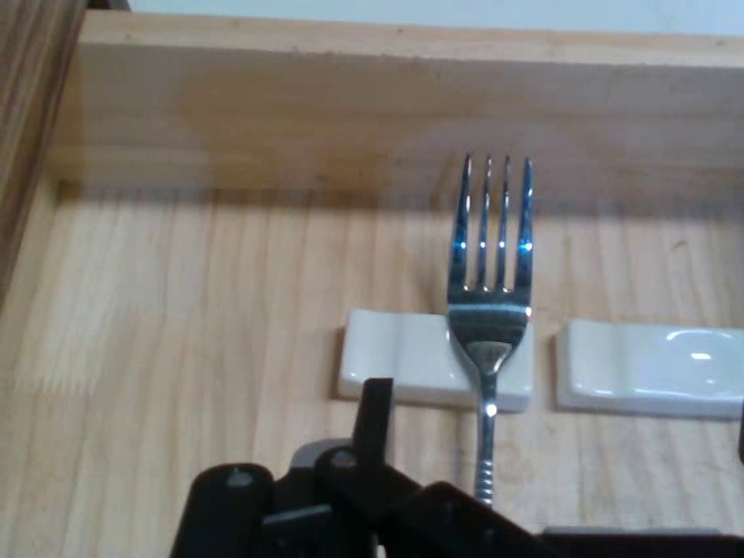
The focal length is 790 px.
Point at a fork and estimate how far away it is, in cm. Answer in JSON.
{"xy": [487, 317], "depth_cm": 30.0}
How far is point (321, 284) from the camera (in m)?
0.33
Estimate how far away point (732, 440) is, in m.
0.31
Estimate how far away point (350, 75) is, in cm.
28.4
